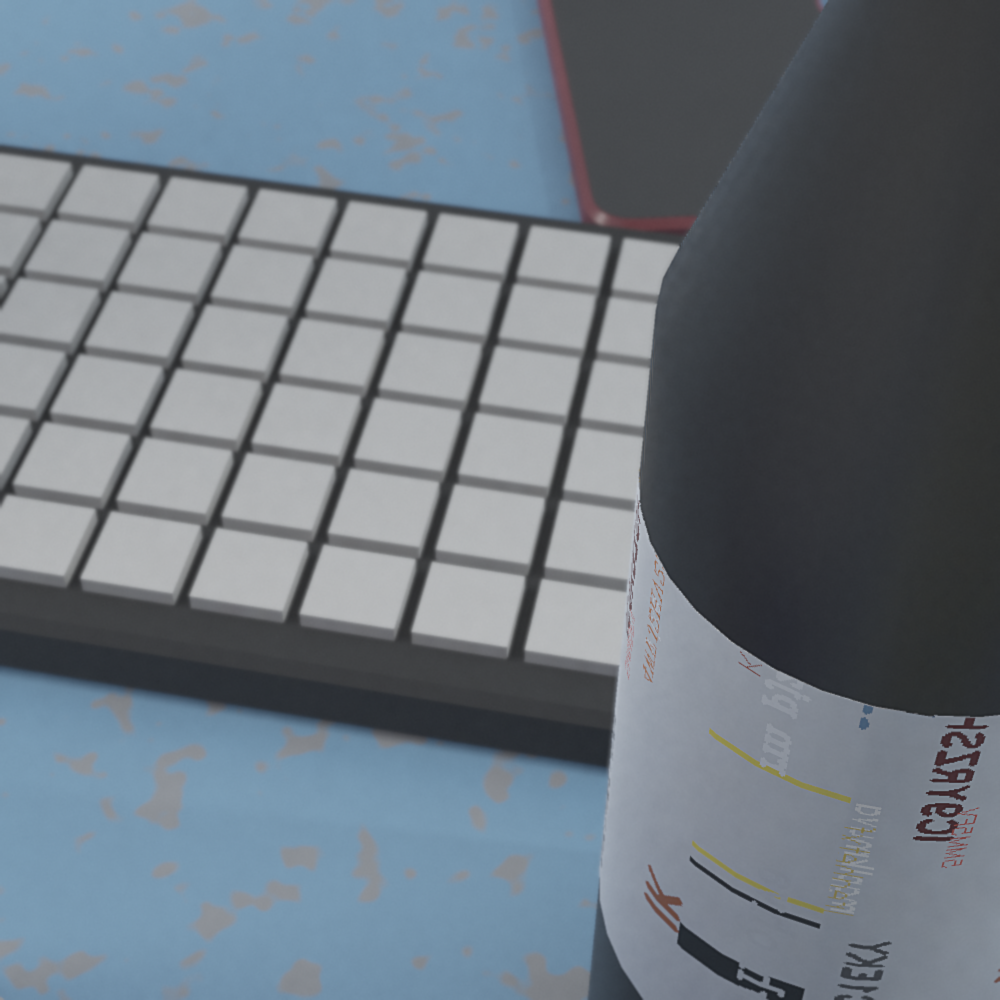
Q: please estimate depth for the surface at x=728, y=675
(Unit: cm) Round it. Leave out the unit.
A: 21
Q: So how far away from us is the surface at x=112, y=51 in this picture, in cm? Round it. Leave out the unit.
A: 48
Q: Where along the depth axis is the surface at x=322, y=684, counting from the camera, in cm? Round it. Leave out the unit.
A: 33
Q: For this image, determine the depth of the surface at x=93, y=463. (Unit: cm) Round it. Leave out the unit.
A: 36
Q: Please report the distance between the lens and the surface at x=437, y=423. (Unit: cm) Round it. Leave out the unit.
A: 37
Q: what is distance of the surface at x=110, y=303 to the camera
(Unit: cm) Round it. Leave out the unit.
A: 39
Q: How far into the scene is the surface at x=494, y=420, counting from the camera, in cm? Round it. Leave out the unit.
A: 37
Q: Tell me how far it is between the surface at x=437, y=423 and the surface at x=728, y=675. (Unit: cm) Round it. Leave out the unit.
A: 17
